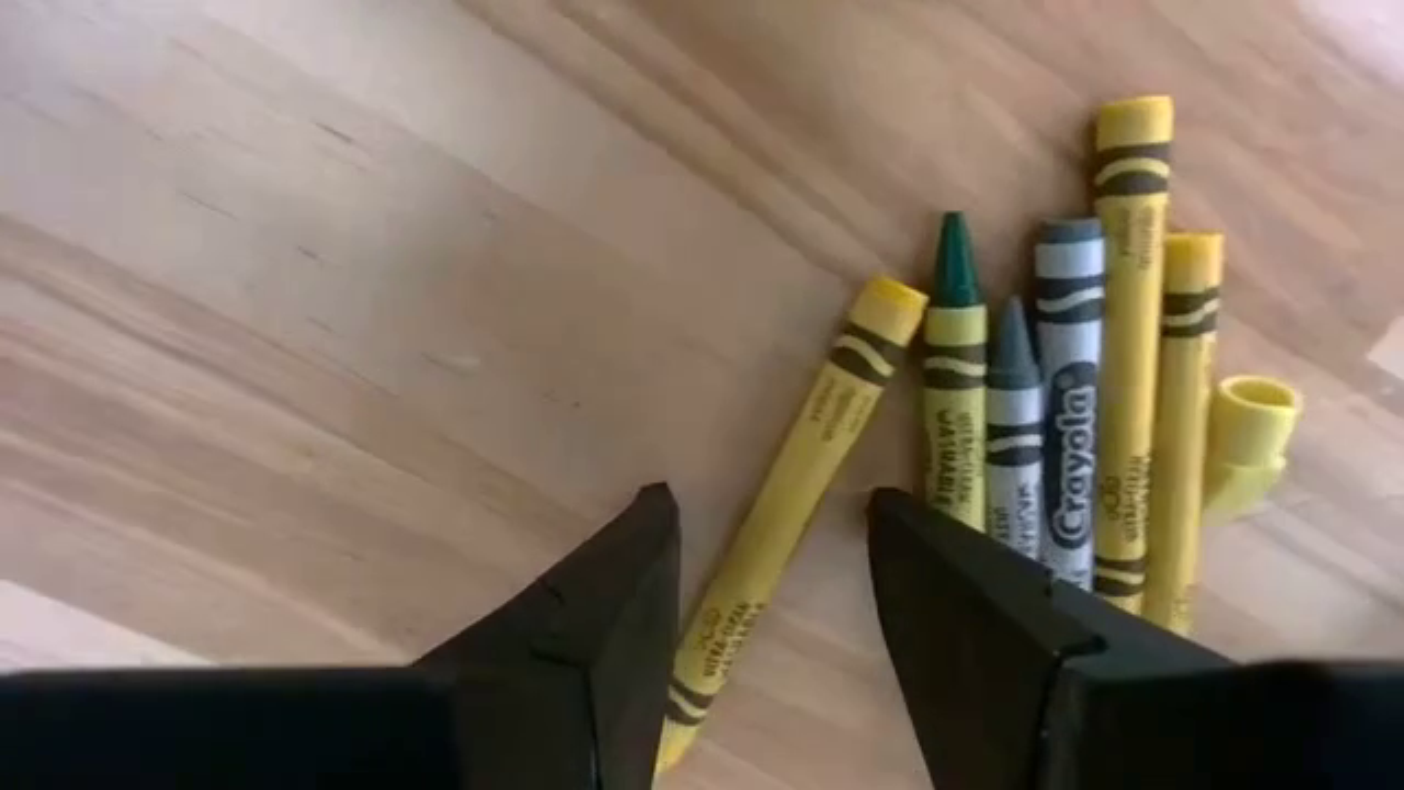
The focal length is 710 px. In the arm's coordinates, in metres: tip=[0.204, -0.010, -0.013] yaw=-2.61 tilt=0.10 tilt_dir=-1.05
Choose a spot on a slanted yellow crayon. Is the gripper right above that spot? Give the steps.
Slanted yellow crayon: at (793, 494)
Where the gripper would land: (783, 516)
Offset right in the image ≈ 0.001 m
Offset up in the image ≈ 0.004 m
Image right, in the arm's axes = (cos(yaw), sin(yaw)) = (cos(-2.61), sin(-2.61)) = (-0.862, -0.507)
Image up, in the arm's axes = (-sin(yaw), cos(yaw)) = (0.507, -0.862)
Move = offset right · image right + offset up · image up = 0.001 · (-0.862, -0.507) + 0.004 · (0.507, -0.862) = (0.001, -0.004) m
New position = tip + move = (0.204, -0.010) + (0.001, -0.004) = (0.205, -0.014) m
Length of the move = √(0.001² + (-0.004)²) = 0.004 m
Lined up (within 0.02 m)? 0.004 < 0.02, so yes
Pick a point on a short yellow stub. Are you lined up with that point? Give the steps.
Short yellow stub: at (1247, 429)
Where the gripper would land: (783, 516)
Offset right in the image ≈ 0.070 m
Offset up in the image ≈ 0.015 m
Image right, in the arm's axes = (cos(yaw), sin(yaw)) = (cos(-2.61), sin(-2.61)) = (-0.862, -0.507)
Image up, in the arm's axes = (-sin(yaw), cos(yaw)) = (0.507, -0.862)
Move = offset right · image right + offset up · image up = 0.070 · (-0.862, -0.507) + 0.015 · (0.507, -0.862) = (-0.053, -0.048) m
New position = tip + move = (0.204, -0.010) + (-0.053, -0.048) = (0.151, -0.058) m
Length of the move = √((-0.053)² + (-0.048)²) = 0.072 m
Lined up (within 0.02 m)? 0.072 ≥ 0.02, so no
